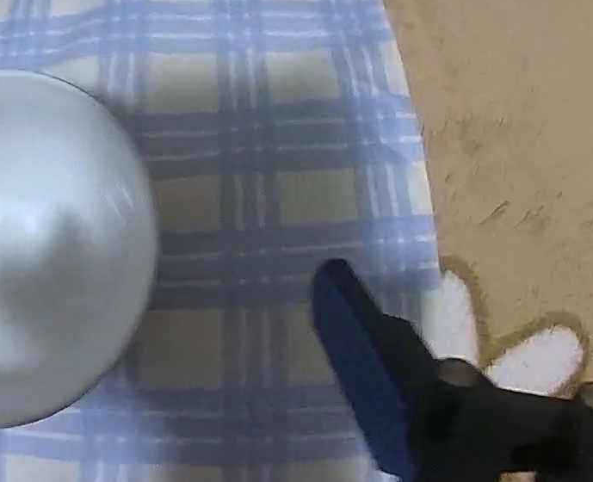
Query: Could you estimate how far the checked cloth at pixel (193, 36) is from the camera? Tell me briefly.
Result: It's about 21.4 cm away.
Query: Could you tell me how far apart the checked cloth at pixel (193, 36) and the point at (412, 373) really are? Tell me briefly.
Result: approx 18.0 cm
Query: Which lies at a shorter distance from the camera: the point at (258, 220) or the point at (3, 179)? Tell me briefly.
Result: The point at (3, 179) sits closer.
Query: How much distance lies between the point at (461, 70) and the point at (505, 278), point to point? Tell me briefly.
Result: Looks like 9.2 cm.
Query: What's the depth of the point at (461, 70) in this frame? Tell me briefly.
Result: The point at (461, 70) sits about 22.4 cm away.
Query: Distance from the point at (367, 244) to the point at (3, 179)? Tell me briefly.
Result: It's about 13.1 cm.
